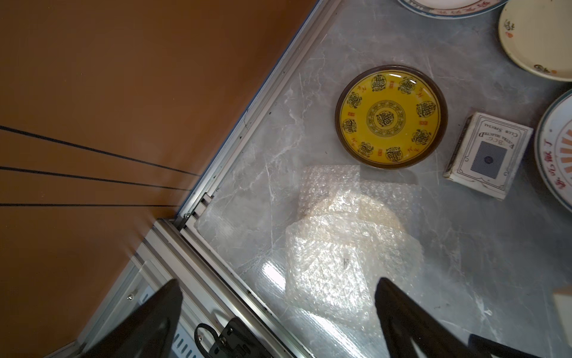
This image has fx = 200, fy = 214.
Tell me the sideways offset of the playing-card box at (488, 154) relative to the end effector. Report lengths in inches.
right 10.6in
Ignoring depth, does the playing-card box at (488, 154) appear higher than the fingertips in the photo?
yes
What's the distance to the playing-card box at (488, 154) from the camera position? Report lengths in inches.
10.1in
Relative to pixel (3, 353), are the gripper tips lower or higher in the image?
higher
